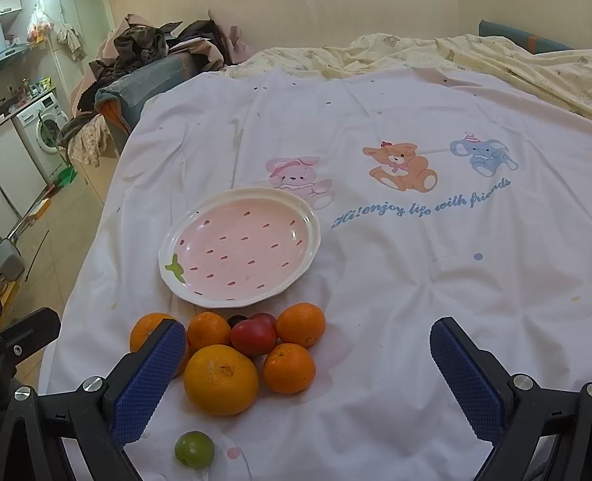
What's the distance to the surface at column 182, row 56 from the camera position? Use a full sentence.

Along the camera's viewing axis, the surface at column 182, row 56 is 80.5 centimetres out.

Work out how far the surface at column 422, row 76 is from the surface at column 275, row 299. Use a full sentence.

The straight-line distance between the surface at column 422, row 76 and the surface at column 275, row 299 is 79.4 centimetres.

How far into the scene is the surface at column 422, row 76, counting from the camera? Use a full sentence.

In camera coordinates, the surface at column 422, row 76 has a depth of 72.4 centimetres.

